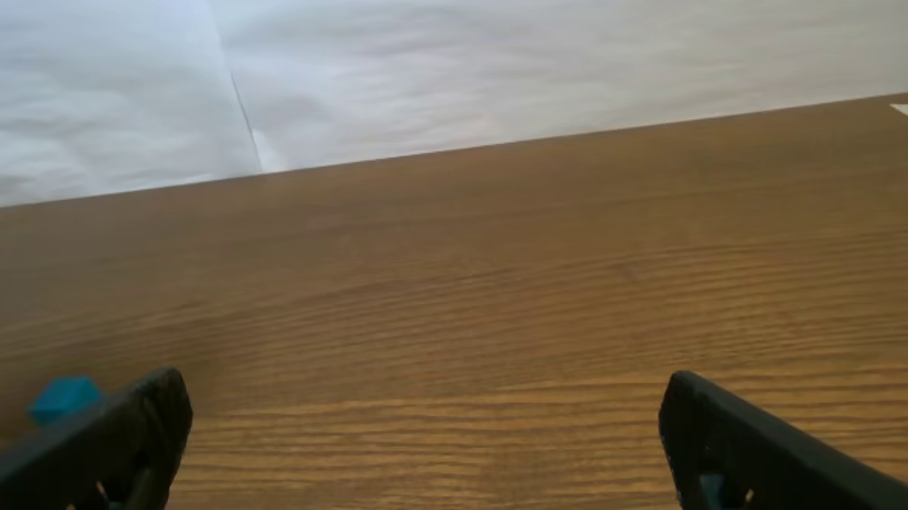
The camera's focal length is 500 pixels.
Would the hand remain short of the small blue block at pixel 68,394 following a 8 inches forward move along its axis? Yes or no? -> No.
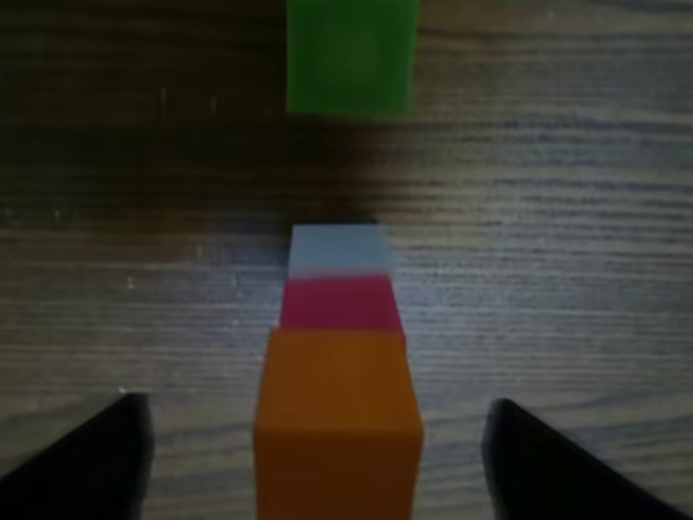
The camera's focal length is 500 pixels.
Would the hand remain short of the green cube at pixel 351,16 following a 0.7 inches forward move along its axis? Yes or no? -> Yes.
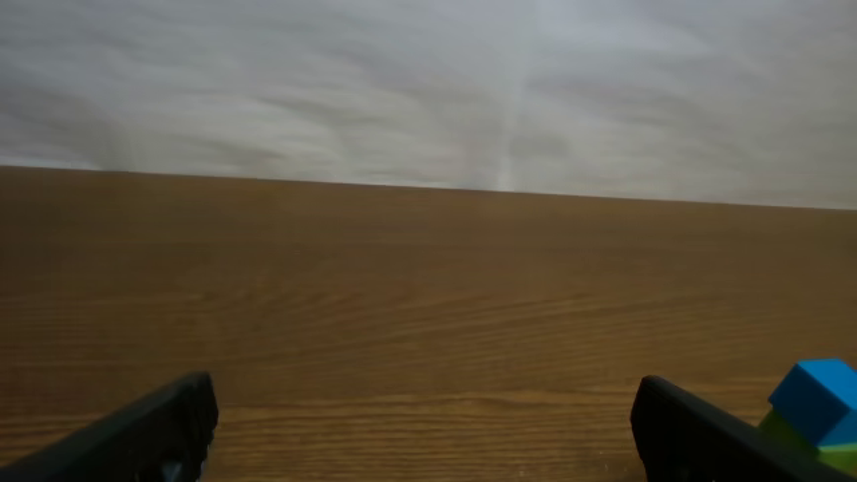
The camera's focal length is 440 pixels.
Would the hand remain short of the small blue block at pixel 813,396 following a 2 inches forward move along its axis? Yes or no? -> Yes.
